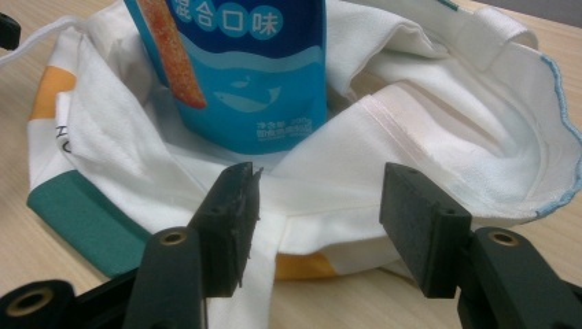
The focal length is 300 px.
(1) which is nearer, the surface at (354, 292) or the surface at (468, 213)
Solution: surface at (468, 213)
(2) Need the closer of the surface at (297, 44) and the surface at (448, 220) to the camera.
Solution: surface at (448, 220)
(3) depth of the surface at (424, 274)
(Unit: inches) Number only.
Solution: 2.9
(4) Compute the norm of the vector from the surface at (354, 292) to the surface at (578, 113). (Unit: inches) Number only.
Solution: 8.7
(5) Range to the surface at (180, 209) (inches)? Number only.
Solution: 6.5
(6) How far apart are the surface at (180, 209) and the surface at (468, 213) in real space, point to point (inches)? Number only.
Solution: 5.6
(7) please estimate depth for the surface at (578, 113)
(Unit: inches) Number only.
Solution: 8.8
